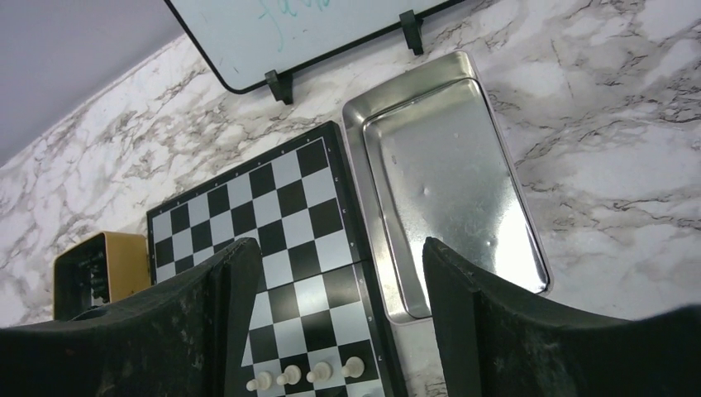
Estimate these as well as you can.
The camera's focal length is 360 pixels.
Measured from the camera, pixel x=233, y=239 is thirty-eight centimetres away.
Pixel x=128, y=353 lies at a distance from pixel x=633, y=92 of about thirty-three centimetres.
The camera is separated from pixel x=212, y=147 by forty-five centimetres.
Seen from the camera, of pixel x=304, y=246 and pixel x=128, y=353 the further one is pixel x=304, y=246.
